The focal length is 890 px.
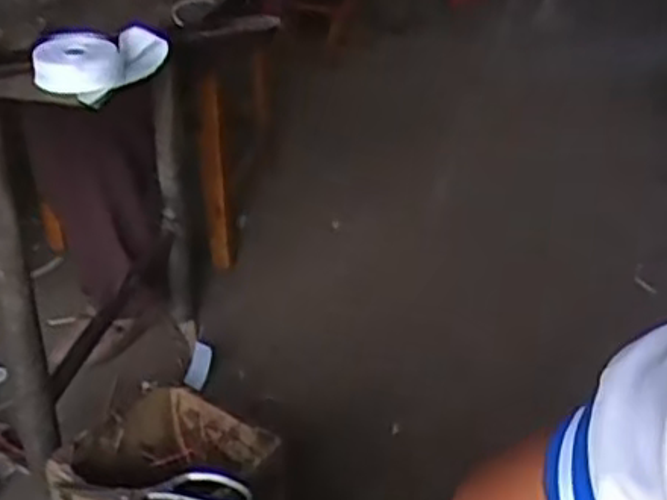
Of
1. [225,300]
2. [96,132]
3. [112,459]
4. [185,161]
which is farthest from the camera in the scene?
[225,300]

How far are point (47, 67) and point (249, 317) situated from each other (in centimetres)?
103.8

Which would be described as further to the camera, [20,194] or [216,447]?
[20,194]

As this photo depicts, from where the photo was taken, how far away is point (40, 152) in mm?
1326

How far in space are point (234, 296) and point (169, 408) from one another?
675 millimetres

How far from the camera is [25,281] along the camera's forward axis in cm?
99.2

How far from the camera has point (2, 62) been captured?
801mm

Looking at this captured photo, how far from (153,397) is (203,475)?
0.587ft

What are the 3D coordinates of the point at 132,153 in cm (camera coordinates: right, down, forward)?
(-32.8, -15.7, 143.6)

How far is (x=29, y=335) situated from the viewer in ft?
3.34

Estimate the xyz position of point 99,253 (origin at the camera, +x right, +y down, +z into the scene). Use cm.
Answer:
(-38.4, 0.6, 144.2)

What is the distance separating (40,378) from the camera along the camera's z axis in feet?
3.44

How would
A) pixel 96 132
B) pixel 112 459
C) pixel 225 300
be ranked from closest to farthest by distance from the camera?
pixel 112 459 → pixel 96 132 → pixel 225 300

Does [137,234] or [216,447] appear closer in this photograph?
[216,447]

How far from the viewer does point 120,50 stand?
826 millimetres

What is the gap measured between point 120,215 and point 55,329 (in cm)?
29.2

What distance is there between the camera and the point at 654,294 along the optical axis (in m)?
1.48

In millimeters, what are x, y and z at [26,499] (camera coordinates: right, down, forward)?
(-420, 341, 1197)

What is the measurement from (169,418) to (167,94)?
0.60 m

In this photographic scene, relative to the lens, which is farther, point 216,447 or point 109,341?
point 109,341

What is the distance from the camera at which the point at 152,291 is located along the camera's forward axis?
1.47m

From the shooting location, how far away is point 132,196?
1440mm

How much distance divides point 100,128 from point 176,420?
21.24 inches
